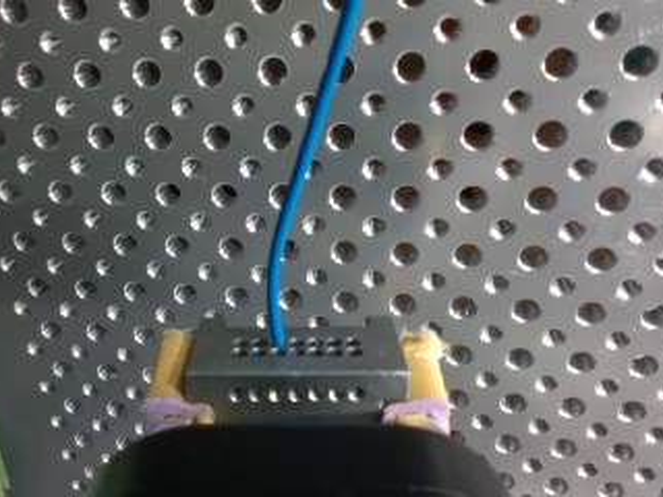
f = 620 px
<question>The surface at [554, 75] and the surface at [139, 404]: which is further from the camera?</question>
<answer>the surface at [139, 404]</answer>
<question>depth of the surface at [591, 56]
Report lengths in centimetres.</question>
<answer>17.3 cm</answer>
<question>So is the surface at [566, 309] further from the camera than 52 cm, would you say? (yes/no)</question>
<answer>no</answer>
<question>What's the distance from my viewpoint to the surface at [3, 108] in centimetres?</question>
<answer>19.6 cm</answer>
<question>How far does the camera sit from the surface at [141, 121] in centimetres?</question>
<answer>19.5 cm</answer>
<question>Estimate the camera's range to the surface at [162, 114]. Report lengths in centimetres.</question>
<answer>19.4 cm</answer>
